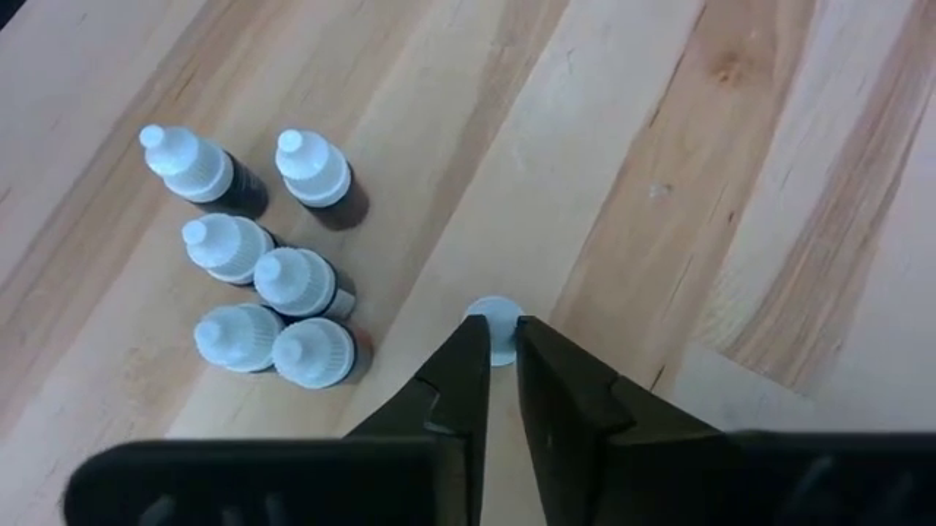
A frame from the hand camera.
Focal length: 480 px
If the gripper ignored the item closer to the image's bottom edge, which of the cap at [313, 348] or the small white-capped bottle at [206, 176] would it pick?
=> The small white-capped bottle.
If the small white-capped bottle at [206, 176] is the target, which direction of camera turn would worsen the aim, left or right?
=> Right.
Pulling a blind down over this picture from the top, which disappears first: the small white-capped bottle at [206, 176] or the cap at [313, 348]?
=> The small white-capped bottle.
